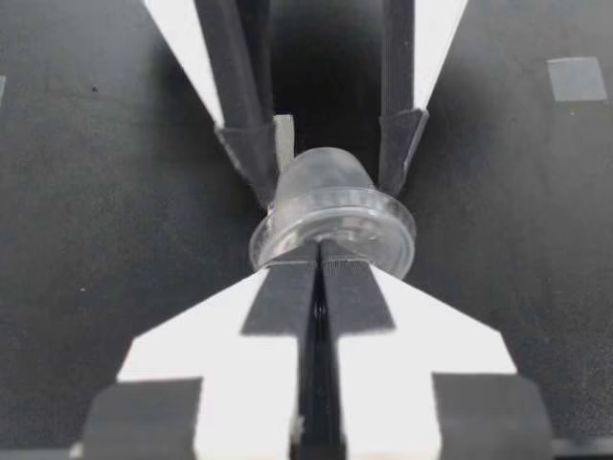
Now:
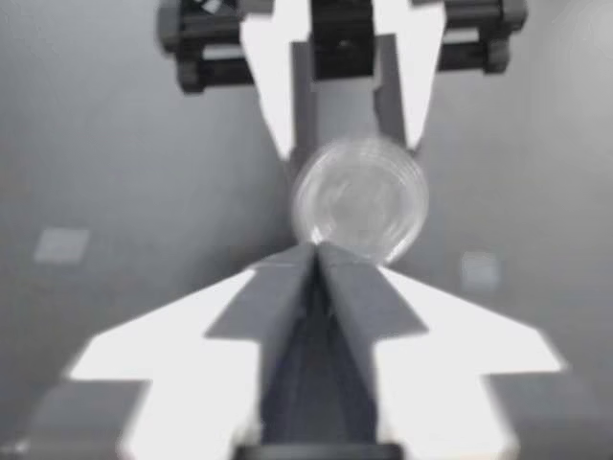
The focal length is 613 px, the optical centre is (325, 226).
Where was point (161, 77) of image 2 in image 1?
out of view
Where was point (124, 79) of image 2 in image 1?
out of view
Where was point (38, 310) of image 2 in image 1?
out of view
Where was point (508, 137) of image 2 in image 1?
out of view
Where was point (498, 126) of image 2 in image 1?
out of view
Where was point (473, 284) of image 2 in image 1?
[567, 105]
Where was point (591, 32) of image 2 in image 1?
out of view
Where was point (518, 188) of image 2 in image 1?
out of view
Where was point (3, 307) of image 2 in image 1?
out of view
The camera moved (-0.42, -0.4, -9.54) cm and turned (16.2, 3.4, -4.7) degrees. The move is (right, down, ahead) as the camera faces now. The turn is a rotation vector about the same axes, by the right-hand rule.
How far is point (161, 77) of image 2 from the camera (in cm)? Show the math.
In image 1: out of view, so can't triangulate
Depth by eye ≈ 38.7 cm
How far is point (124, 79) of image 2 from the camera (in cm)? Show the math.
In image 1: out of view, so can't triangulate
Depth by eye ≈ 38.4 cm
